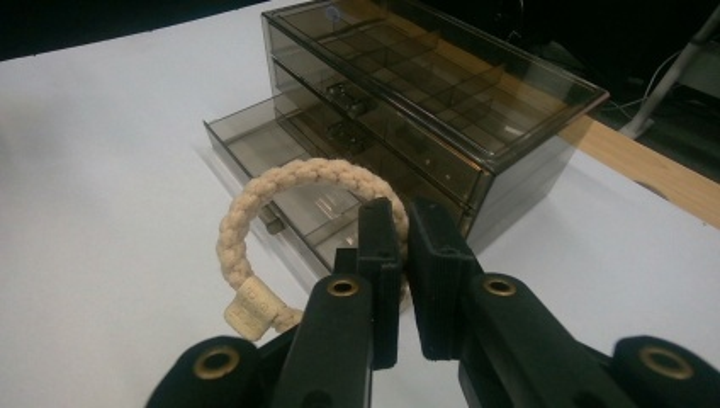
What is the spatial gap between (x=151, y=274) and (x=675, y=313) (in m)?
0.363

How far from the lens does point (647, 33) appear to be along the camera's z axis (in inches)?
57.16

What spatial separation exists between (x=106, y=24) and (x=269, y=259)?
446mm

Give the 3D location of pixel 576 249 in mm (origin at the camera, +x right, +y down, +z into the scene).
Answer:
(169, 35, 287)

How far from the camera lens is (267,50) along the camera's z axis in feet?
1.060

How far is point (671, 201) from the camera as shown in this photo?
35.1 centimetres

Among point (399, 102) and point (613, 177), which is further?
point (613, 177)

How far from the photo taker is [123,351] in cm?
22.0

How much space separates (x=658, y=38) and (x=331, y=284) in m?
1.911

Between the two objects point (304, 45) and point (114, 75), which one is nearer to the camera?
point (304, 45)

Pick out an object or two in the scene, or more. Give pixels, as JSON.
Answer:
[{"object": "smoky clear drawer box", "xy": [406, 102]}, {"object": "cream braided bracelet", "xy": [279, 211]}]

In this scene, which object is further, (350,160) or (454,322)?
(350,160)

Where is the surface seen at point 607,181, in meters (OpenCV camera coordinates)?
(0.230, -0.021, 0.340)

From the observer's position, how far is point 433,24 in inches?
12.82

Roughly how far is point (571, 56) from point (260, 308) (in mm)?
2132

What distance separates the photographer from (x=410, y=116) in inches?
8.64

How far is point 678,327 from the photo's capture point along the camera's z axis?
246mm

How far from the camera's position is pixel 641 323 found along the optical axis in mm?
247
